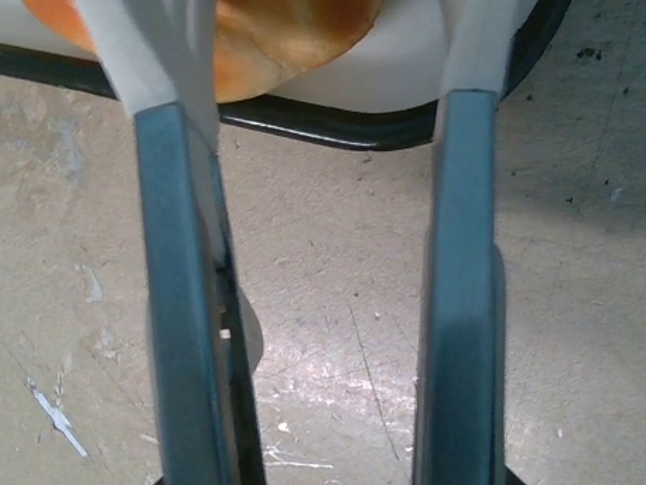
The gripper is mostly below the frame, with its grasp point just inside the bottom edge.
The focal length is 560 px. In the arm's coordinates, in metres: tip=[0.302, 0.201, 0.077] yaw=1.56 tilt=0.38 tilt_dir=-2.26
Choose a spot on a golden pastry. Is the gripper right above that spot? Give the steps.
Golden pastry: pixel (289, 2)
Going straight down, the gripper lands at: (409, 334)
Gap right in the picture ≈ -0.021 m
Gap up in the picture ≈ 0.083 m
Picture right, in the arm's axes = (cos(yaw), sin(yaw)) = (cos(1.56), sin(1.56)) = (0.011, 1.000)
Picture up, in the arm's axes = (-sin(yaw), cos(yaw)) = (-1.000, 0.011)
Move = gap right * picture right + gap up * picture up = -0.021 * (0.011, 1.000) + 0.083 * (-1.000, 0.011) = (-0.083, -0.020) m
New position = tip + move = (0.302, 0.201) + (-0.083, -0.020) = (0.219, 0.181) m
Distance to move = sqrt((-0.083)^2 + (-0.020)^2) = 0.085 m
Lined up (within 0.02 m)? 0.085 >= 0.02, so no
